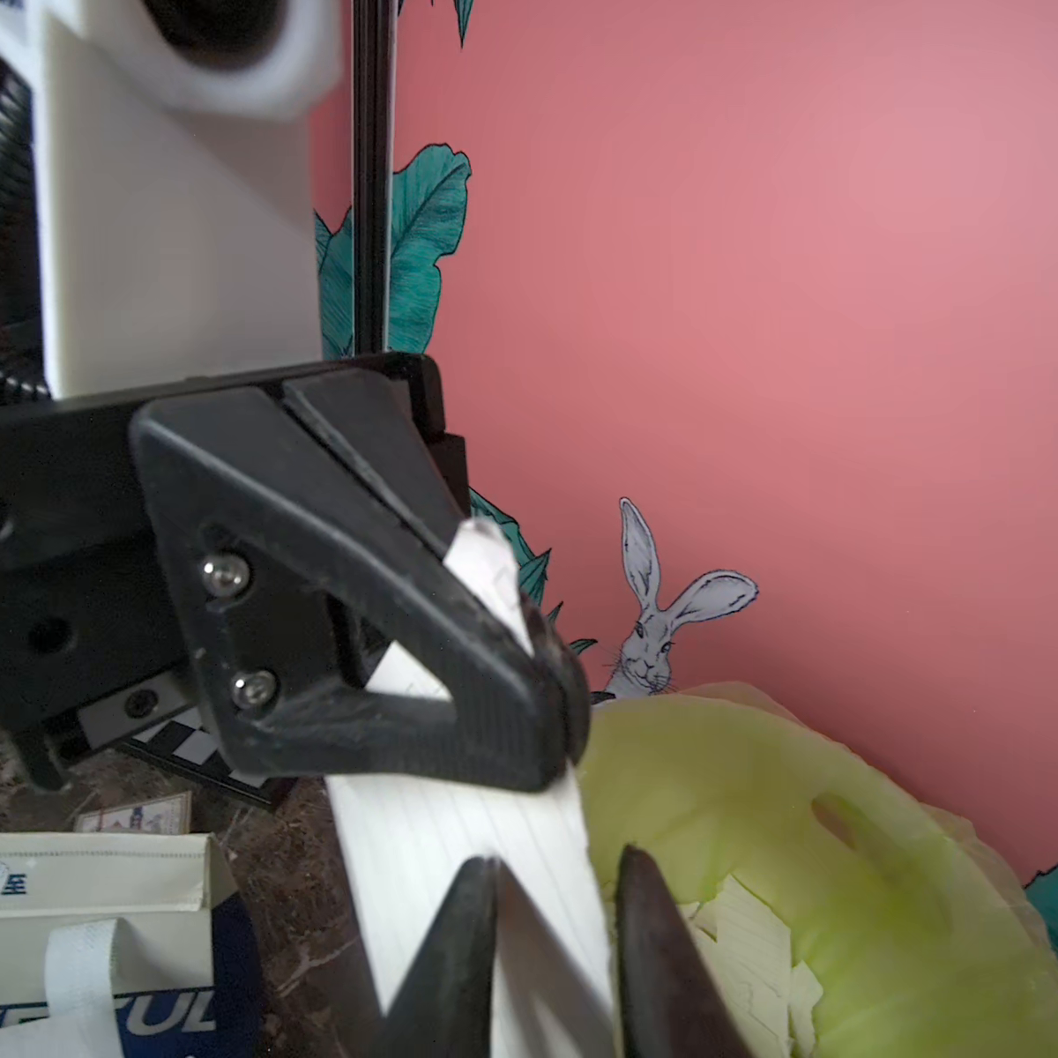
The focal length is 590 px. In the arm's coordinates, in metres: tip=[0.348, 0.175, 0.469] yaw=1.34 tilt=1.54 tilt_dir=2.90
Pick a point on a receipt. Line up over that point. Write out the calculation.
Receipt: at (442, 852)
Spot straight below the gripper: (551, 881)
Gap right in the image ≈ -0.018 m
Gap up in the image ≈ 0.007 m
Image right, in the arm's axes = (cos(yaw), sin(yaw)) = (cos(1.34), sin(1.34)) = (0.229, 0.973)
Image up, in the arm's axes = (-sin(yaw), cos(yaw)) = (-0.973, 0.229)
Move = gap right * image right + gap up * image up = -0.018 * (0.229, 0.973) + 0.007 * (-0.973, 0.229) = (-0.011, -0.016) m
New position = tip + move = (0.348, 0.175) + (-0.011, -0.016) = (0.337, 0.159) m
Distance to move = sqrt((-0.011)^2 + (-0.016)^2) = 0.019 m
Lined up already (within 0.02 m)? 0.019 < 0.02, so yes
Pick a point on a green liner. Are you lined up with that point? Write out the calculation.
Green liner: at (808, 825)
Spot straight below the gripper: (551, 881)
Gap right in the image ≈ 0.208 m
Gap up in the image ≈ 0.196 m
Image right, in the arm's axes = (cos(yaw), sin(yaw)) = (cos(1.34), sin(1.34)) = (0.229, 0.973)
Image up, in the arm's axes = (-sin(yaw), cos(yaw)) = (-0.973, 0.229)
Move = gap right * image right + gap up * image up = 0.208 * (0.229, 0.973) + 0.196 * (-0.973, 0.229) = (-0.143, 0.247) m
New position = tip + move = (0.348, 0.175) + (-0.143, 0.247) = (0.205, 0.422) m
Distance to move = sqrt((-0.143)^2 + 0.247^2) = 0.285 m
Lined up (within 0.02 m)? 0.285 >= 0.02, so no
